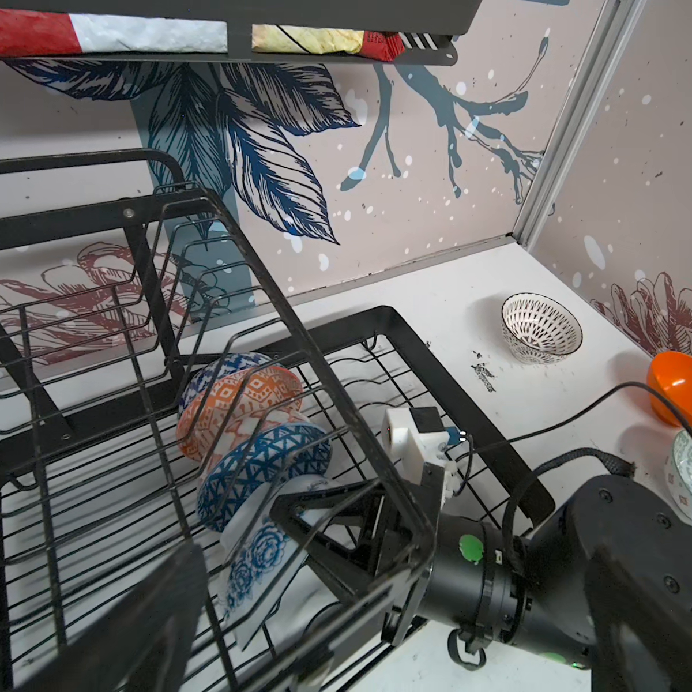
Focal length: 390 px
On the horizontal axis of the image, the blue-white floral bowl at 274,445 is positioned relative to the gripper on the left.
Which way the blue-white floral bowl at 274,445 moves to reach the dish rack at 8,568, left or right in the image: left.
Vertical direction of the dish rack at 8,568 from the blue-white floral bowl at 274,445 in the frame: down
